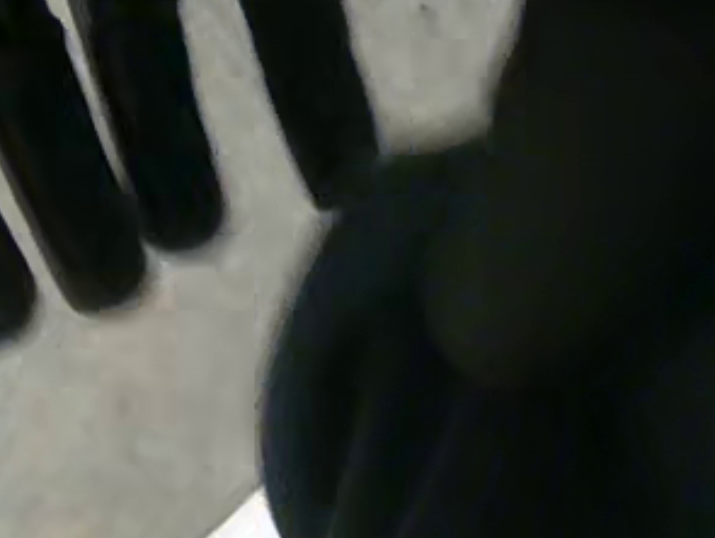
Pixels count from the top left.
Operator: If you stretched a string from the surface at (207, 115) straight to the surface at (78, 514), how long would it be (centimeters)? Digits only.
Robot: 25.6
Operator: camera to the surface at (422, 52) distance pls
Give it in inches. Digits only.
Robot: 24.6
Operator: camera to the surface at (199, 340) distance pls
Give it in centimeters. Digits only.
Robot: 58.2
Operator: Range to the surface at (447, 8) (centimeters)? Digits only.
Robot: 62.9
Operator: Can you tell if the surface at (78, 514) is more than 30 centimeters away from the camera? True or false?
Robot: true
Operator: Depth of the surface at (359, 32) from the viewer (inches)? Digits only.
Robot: 23.9
